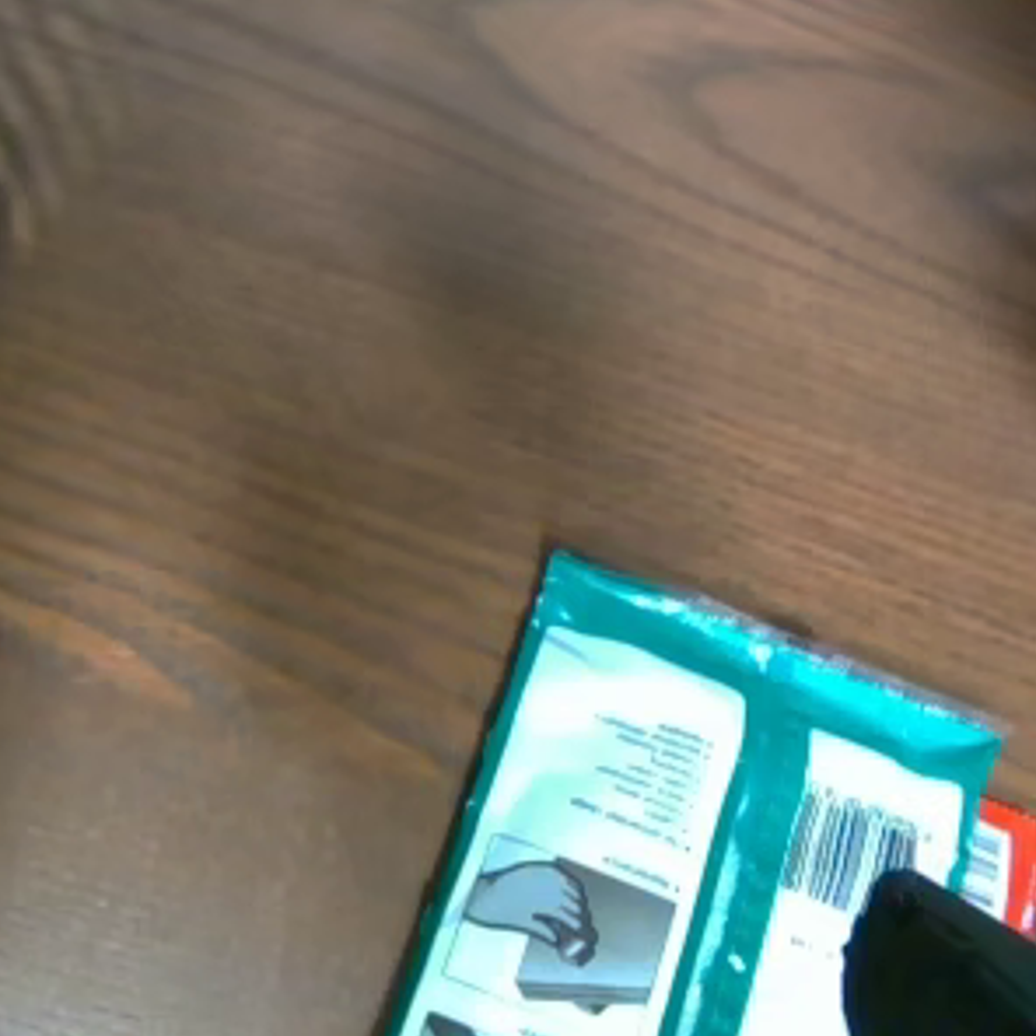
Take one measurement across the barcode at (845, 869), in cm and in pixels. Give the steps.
Real span ≈ 2.8 cm
Opposite edges: (833, 907), (866, 808)
Apparent span = √((866 − 833)² + (907 − 808)²) = 104 px
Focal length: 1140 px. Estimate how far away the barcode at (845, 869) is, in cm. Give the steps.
Depth = focal length × real span ÷ apparent span = 1140 × 2.8 ÷ 104 = 30.7 cm
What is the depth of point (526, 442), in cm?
34.6
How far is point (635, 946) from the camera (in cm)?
29.0
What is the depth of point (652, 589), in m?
0.33
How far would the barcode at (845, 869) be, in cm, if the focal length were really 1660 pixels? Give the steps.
Depth = focal length × real span ÷ apparent span = 1660 × 2.8 ÷ 104 = 44.7 cm
